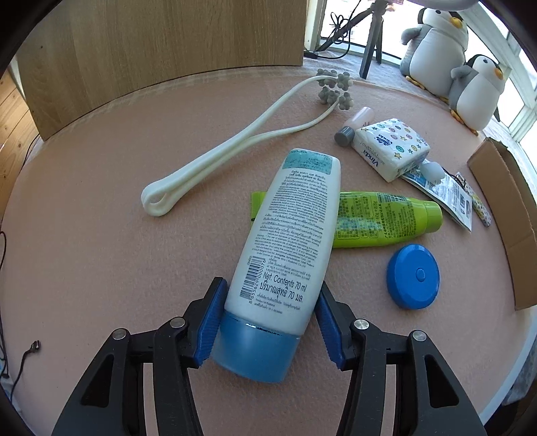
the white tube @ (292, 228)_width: 0.045 metres.
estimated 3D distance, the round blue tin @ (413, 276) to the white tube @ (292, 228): 0.097 metres.
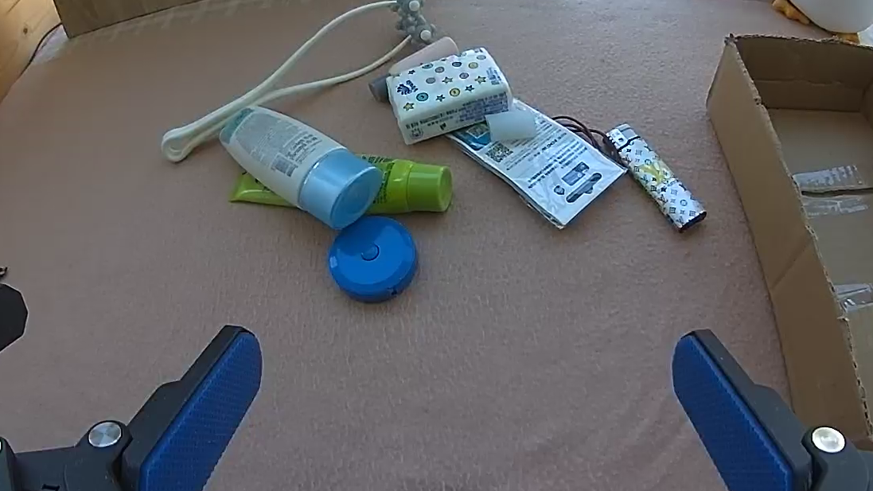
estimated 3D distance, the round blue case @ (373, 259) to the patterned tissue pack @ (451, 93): 0.117 metres.
